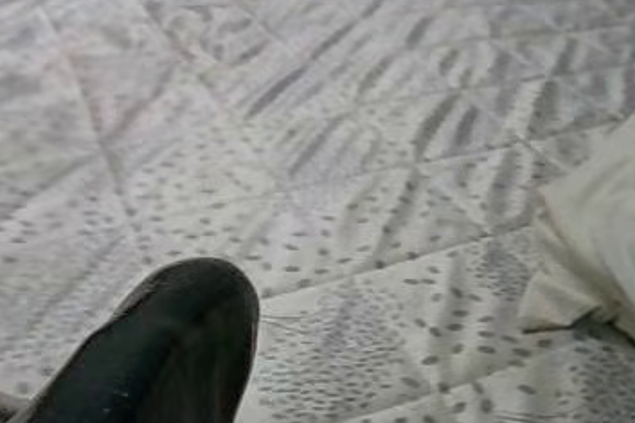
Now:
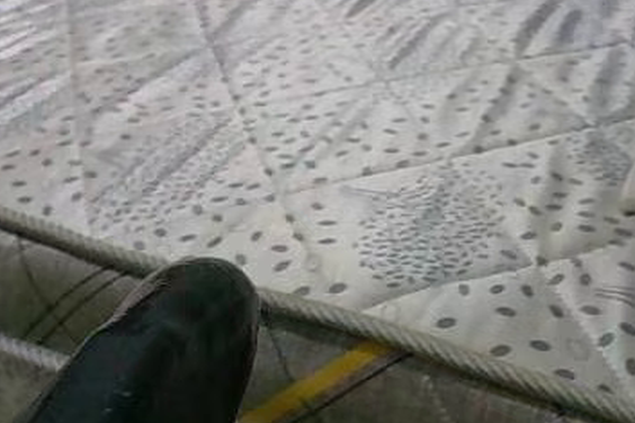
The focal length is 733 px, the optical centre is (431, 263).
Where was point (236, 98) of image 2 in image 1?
[130, 212]
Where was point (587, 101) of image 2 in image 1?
[484, 208]
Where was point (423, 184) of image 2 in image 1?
[324, 306]
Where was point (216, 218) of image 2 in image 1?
hidden
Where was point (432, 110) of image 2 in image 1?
[333, 222]
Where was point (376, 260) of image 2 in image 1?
[277, 396]
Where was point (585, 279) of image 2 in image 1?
[486, 406]
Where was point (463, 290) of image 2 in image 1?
out of view
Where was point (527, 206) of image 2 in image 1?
[428, 327]
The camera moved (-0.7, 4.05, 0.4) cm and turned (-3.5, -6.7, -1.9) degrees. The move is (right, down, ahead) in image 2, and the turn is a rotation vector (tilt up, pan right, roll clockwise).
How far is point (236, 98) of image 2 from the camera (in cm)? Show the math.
Same point in image 1: (130, 212)
Lens distortion: small
Without the rotation = (130, 212) rotated by (3.5, 6.7, 1.9) degrees = (227, 161)
Shift in y = 161 - 98 = 63 px
Pixels from centre = 161 - 263 = -102 px
Depth = (focal length * move down - pixels from centre * move ahead) / shift = (733 * 4.05 - (-102) * 0.4) / 63 = (2968.65 - (-40.8)) / 63 = 3009.45 / 63 = 47.8 cm
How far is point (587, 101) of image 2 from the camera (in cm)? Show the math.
Same point in image 1: (484, 208)
Lens distortion: small
Without the rotation = (484, 208) rotated by (3.5, 6.7, 1.9) degrees = (575, 165)
Shift in y = 165 - 101 = 64 px
Pixels from centre = 165 - 263 = -98 px
Depth = (focal length * move down - pixels from centre * move ahead) / shift = (733 * 4.05 - (-98) * 0.4) / 64 = (2968.65 - (-39.2)) / 64 = 3007.85 / 64 = 47.0 cm
